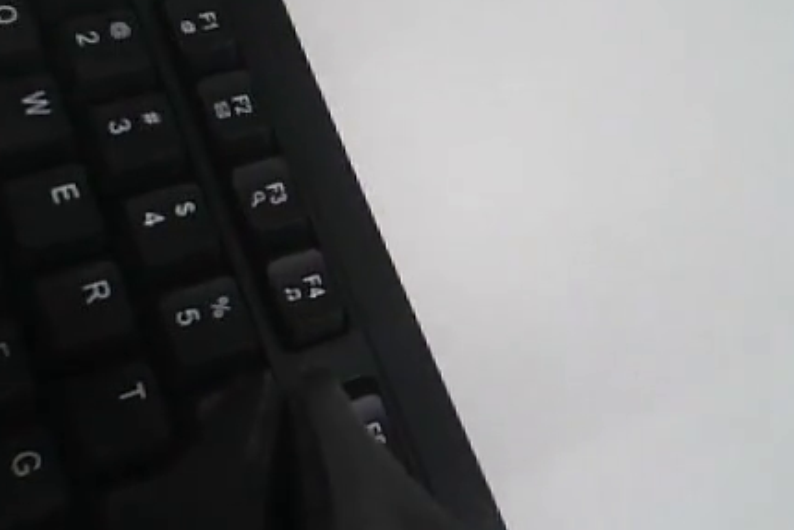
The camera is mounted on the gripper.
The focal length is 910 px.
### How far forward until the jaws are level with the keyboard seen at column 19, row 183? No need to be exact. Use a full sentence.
The forward distance from the fingertips along the tool axis to the keyboard is 5cm.

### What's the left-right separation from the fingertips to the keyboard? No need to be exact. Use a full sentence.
To be in line with the keyboard, the fingertips should slide 5cm to the left.

